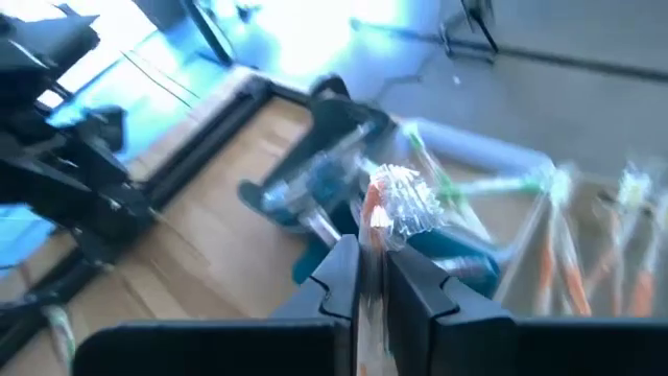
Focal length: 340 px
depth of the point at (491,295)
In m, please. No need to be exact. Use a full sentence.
From the lens, the point at (491,295) is about 0.30 m away.

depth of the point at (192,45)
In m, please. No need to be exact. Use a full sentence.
From the lens, the point at (192,45) is about 2.89 m away.

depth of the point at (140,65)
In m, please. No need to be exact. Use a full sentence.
From the lens, the point at (140,65) is about 2.97 m away.

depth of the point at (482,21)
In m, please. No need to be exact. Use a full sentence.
From the lens, the point at (482,21) is about 1.60 m away.

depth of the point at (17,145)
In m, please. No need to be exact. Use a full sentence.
From the lens, the point at (17,145) is about 0.28 m away.

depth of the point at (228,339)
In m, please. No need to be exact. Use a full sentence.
From the lens, the point at (228,339) is about 0.03 m away.

